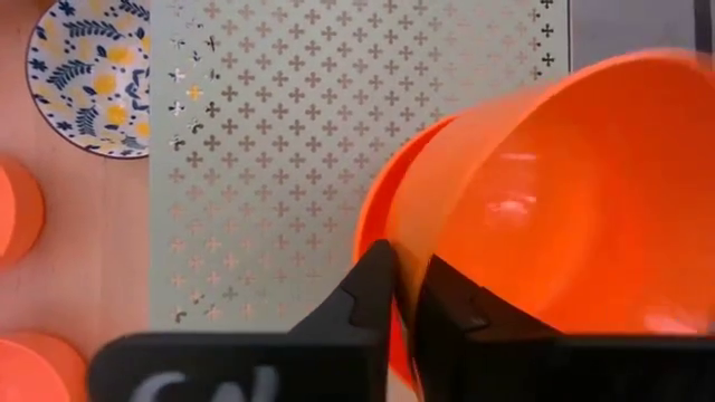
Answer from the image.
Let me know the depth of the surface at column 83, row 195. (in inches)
11.3 inches

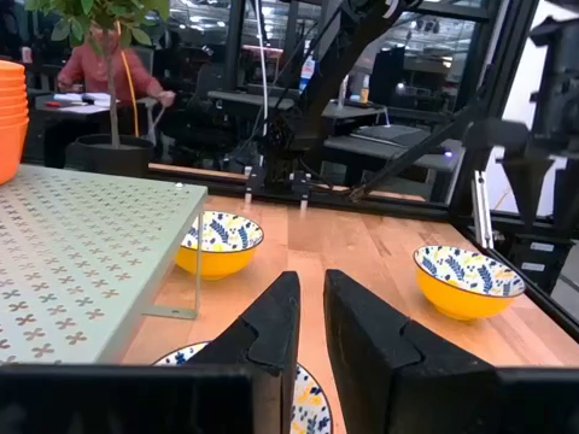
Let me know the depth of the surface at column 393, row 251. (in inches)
24.7 inches

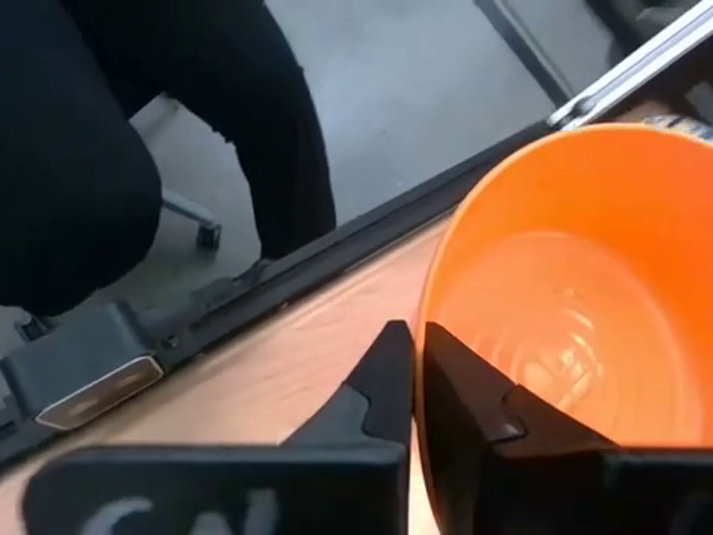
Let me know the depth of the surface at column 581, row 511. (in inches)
1.5 inches

